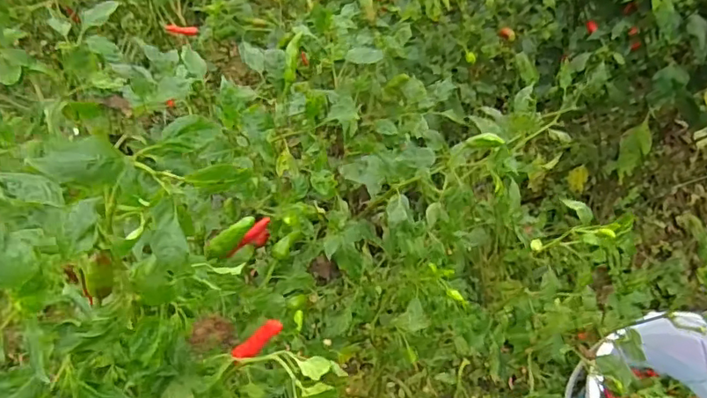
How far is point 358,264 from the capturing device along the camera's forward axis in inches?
17.97

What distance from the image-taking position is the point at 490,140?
355 millimetres

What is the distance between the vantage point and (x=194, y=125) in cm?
22.6

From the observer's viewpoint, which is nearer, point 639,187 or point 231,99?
point 231,99

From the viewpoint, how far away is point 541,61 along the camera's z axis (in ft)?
3.024

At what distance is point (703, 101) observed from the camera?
155.2 cm

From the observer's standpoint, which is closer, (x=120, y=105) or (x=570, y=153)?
(x=120, y=105)

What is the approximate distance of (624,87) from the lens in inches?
32.56

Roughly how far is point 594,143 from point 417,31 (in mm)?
549

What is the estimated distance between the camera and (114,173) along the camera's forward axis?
0.199 metres

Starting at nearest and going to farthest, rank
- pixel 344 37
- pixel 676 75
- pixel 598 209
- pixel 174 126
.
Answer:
pixel 174 126
pixel 344 37
pixel 676 75
pixel 598 209

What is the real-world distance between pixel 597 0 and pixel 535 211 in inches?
24.04

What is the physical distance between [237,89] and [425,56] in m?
0.381

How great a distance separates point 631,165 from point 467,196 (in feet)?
2.226

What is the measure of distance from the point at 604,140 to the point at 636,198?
375 millimetres

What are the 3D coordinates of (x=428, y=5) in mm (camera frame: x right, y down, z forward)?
(90, -232, 645)

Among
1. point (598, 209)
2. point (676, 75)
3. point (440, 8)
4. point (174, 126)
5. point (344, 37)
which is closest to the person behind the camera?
point (174, 126)

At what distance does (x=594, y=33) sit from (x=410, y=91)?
1.528 feet

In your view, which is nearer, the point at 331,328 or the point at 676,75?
the point at 331,328

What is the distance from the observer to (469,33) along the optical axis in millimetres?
723

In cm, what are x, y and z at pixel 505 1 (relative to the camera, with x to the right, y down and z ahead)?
(20.1, -26.2, 71.1)

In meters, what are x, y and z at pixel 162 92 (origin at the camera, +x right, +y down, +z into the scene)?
(-0.119, -0.066, 0.333)

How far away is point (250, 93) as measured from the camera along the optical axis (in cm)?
38.0
